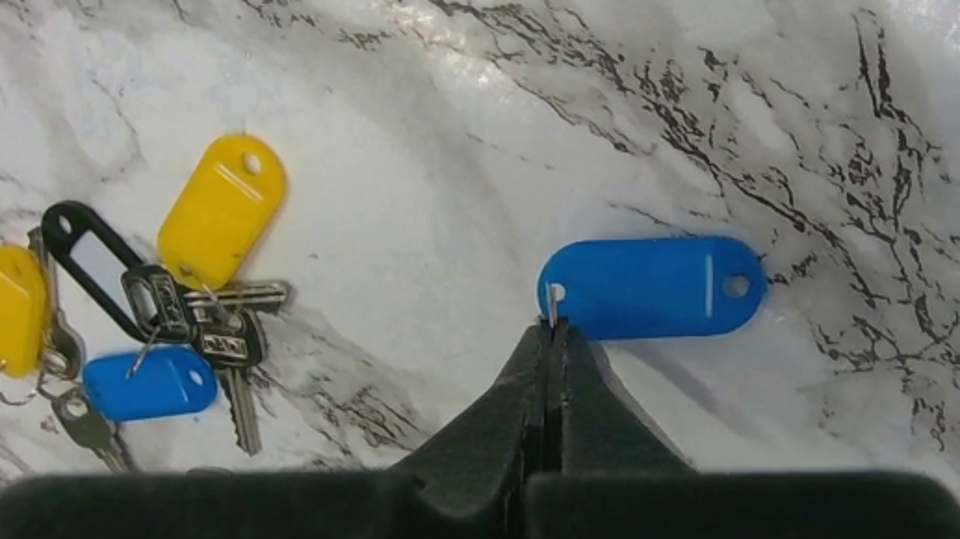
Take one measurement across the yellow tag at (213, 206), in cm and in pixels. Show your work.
Actual size ≈ 2.2 cm
Edges: (185, 190), (258, 234)
Apparent size = sqrt((258 - 185)^2 + (234 - 190)^2) = 85 px
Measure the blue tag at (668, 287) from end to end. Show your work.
Actual size ≈ 5.1 cm
Edges: (539, 292), (765, 284)
Apparent size = sqrt((765 - 539)^2 + (292 - 284)^2) = 226 px
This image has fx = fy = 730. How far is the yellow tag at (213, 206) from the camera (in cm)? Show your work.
Depth = focal length * actual size / apparent size = 730 * 2.2 / 85 = 18.9 cm
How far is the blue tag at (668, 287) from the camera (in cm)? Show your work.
Depth = focal length * actual size / apparent size = 730 * 5.1 / 226 = 16.5 cm
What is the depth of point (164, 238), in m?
0.192
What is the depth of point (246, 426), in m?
0.218
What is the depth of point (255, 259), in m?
0.194
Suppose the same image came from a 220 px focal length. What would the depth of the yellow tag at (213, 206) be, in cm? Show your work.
Depth = focal length * actual size / apparent size = 220 * 2.2 / 85 = 5.7 cm
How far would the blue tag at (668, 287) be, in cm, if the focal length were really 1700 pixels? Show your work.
Depth = focal length * actual size / apparent size = 1700 * 5.1 / 226 = 38.4 cm
